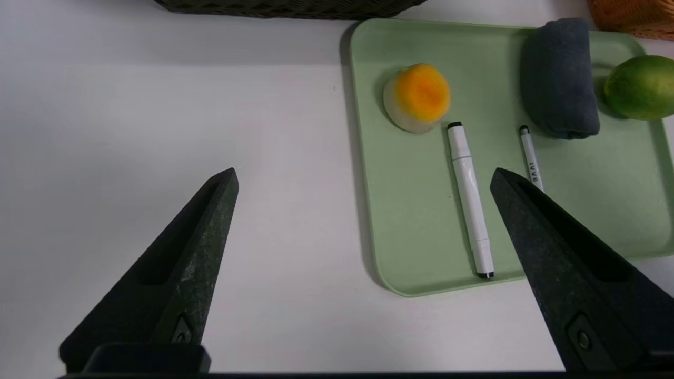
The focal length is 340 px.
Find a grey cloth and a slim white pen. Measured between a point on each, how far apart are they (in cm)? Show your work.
Grey cloth: at (555, 65), depth ≈ 33.8 cm
Slim white pen: at (462, 161), depth ≈ 33.1 cm
Offset across the image ≈ 13.8 cm
Depth offset = 33.8 - 33.1 = 0.7 cm
Straight-line distance = √(offset across the image² + depth offset²) = √(13.8² + 0.7²) = 13.8 cm
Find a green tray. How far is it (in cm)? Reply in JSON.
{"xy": [607, 172], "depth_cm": 38.2}
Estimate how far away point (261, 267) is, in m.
0.288
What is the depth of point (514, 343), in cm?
32.9
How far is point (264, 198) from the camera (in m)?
0.297
